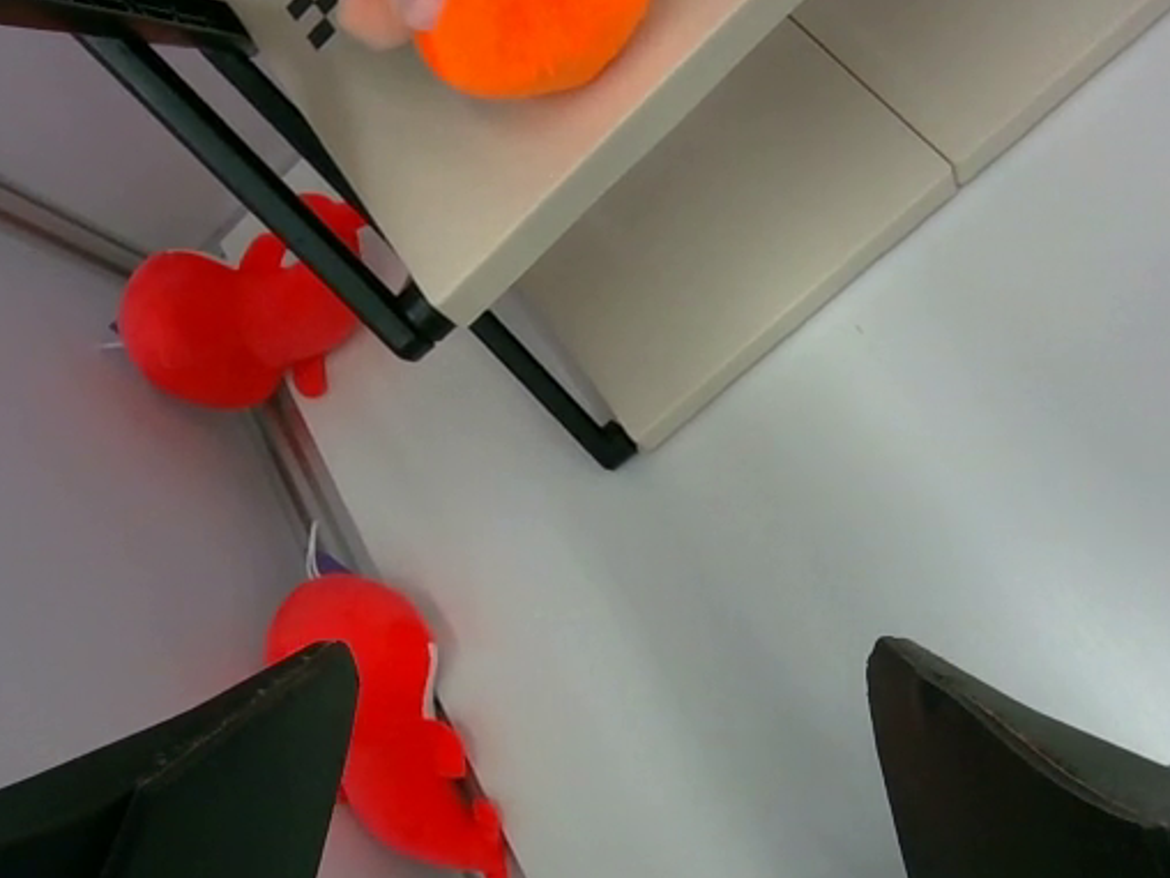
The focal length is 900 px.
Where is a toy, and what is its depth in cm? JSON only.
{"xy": [408, 793], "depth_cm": 55.7}
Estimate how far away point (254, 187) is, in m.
0.34
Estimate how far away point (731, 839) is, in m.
0.50
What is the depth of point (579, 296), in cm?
56.9
